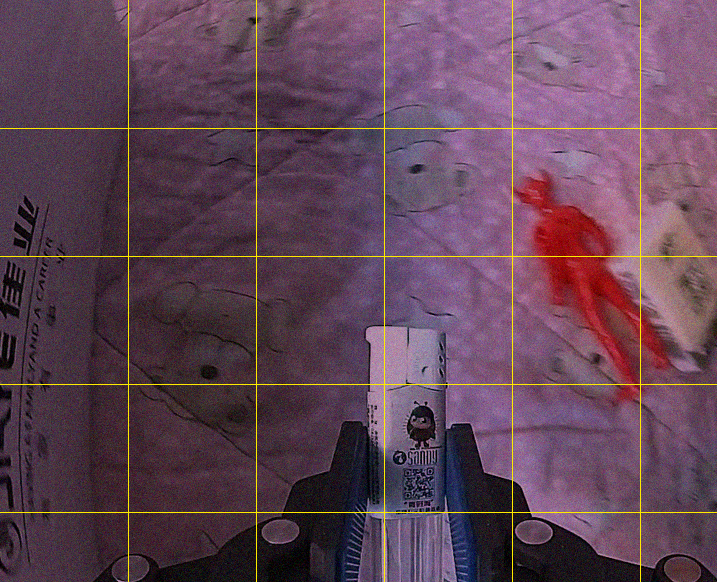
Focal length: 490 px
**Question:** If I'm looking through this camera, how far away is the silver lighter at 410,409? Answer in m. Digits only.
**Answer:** 0.113

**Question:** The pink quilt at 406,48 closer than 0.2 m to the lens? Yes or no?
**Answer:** no

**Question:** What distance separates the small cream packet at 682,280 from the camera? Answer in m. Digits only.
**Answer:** 0.206

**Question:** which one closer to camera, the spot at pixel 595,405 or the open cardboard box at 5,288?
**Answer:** open cardboard box at 5,288

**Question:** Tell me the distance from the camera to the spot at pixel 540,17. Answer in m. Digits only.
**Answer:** 0.273

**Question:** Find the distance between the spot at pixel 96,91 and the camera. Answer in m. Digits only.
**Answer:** 0.162

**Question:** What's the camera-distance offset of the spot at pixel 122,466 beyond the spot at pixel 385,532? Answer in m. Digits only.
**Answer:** 0.061

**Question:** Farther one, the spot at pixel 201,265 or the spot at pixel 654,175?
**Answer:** spot at pixel 654,175

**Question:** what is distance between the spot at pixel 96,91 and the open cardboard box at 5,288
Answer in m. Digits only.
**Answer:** 0.093

